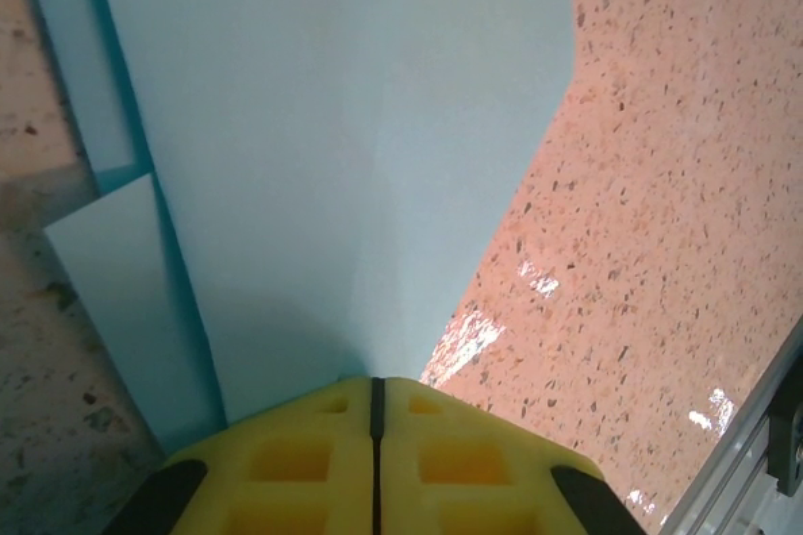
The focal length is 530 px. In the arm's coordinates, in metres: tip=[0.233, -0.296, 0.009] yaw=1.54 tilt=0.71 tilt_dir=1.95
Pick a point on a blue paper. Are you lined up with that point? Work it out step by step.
Blue paper: at (116, 247)
Going straight down, the gripper lands at: (369, 400)
Gap right in the picture ~ -0.039 m
Gap up in the picture ~ 0.035 m
Picture right, in the arm's axes = (cos(yaw), sin(yaw)) = (cos(1.54), sin(1.54)) = (0.031, 1.000)
Picture up, in the arm's axes = (-sin(yaw), cos(yaw)) = (-1.000, 0.031)
Move = gap right * picture right + gap up * picture up = -0.039 * (0.031, 1.000) + 0.035 * (-1.000, 0.031) = (-0.036, -0.038) m
New position = tip + move = (0.233, -0.296) + (-0.036, -0.038) = (0.197, -0.334) m
Distance to move = sqrt((-0.036)**2 + (-0.038)**2) = 0.052 m
Lined up (within 0.02 m)? 0.052 >= 0.02, so no
